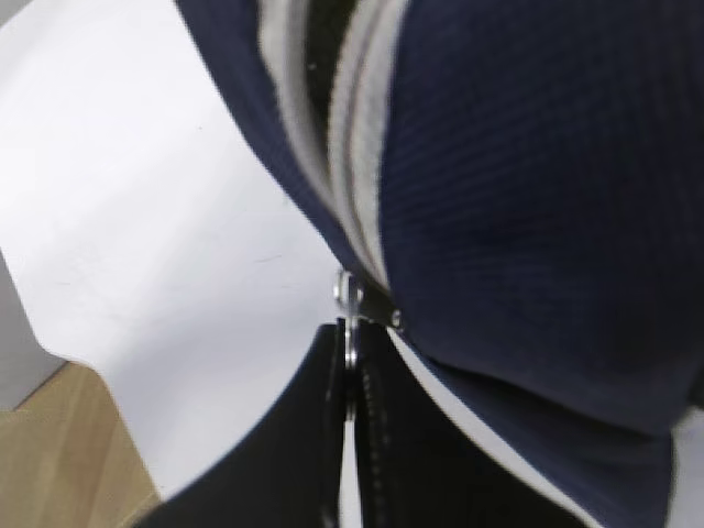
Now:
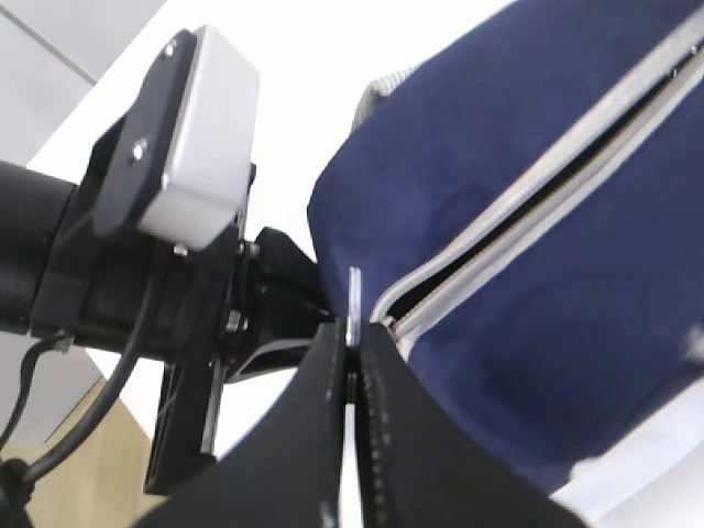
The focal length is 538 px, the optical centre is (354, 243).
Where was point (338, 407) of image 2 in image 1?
on the gripper
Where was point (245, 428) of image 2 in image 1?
[150, 323]
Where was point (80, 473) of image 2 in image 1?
[45, 449]
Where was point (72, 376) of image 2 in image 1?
hidden
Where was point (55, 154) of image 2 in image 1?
[19, 28]
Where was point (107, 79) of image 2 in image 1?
out of view
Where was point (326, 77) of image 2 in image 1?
out of view
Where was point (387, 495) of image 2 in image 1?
on the gripper
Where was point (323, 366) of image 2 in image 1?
on the gripper
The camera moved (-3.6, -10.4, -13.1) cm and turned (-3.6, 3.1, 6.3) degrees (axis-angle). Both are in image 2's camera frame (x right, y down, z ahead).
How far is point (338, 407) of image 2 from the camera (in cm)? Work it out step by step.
In image 1: it moves with the camera, so can't triangulate
Estimated depth ≈ 8.7 cm
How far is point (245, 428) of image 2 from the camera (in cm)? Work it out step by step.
In image 1: (150, 323)
Lens distortion: small
With the camera's turn undone = (150, 323) rotated by (3.6, -3.1, -6.3) degrees = (126, 314)
Shift in x = 126 − 245 = -119 px
Pixels from centre = 126 − 354 = -228 px
Depth = (focal length × move right − pixels from centre × move ahead) ÷ shift = (538 × (-3.6) − (-228) × (-13.1)) ÷ (-119) = (-1936.8 − 2986.8) ÷ (-119) = -4923.6 ÷ (-119) = 41.4 cm
